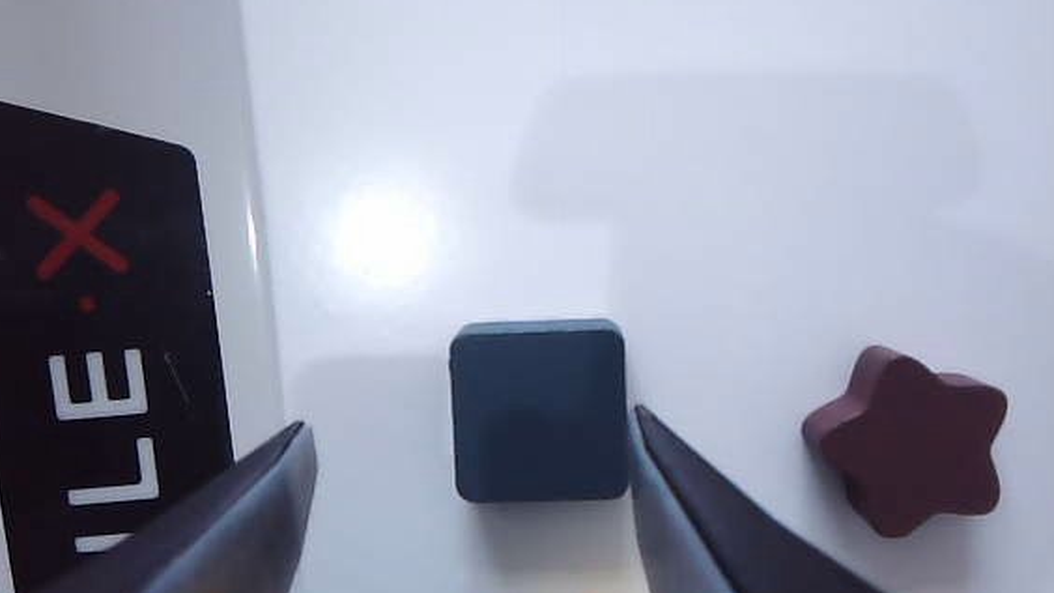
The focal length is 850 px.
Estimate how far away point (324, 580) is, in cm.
17.5
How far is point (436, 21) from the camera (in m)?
0.166
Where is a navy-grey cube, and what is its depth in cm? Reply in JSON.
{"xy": [535, 384], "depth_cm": 15.3}
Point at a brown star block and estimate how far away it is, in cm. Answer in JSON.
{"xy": [909, 431], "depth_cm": 15.0}
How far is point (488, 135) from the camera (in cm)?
16.6
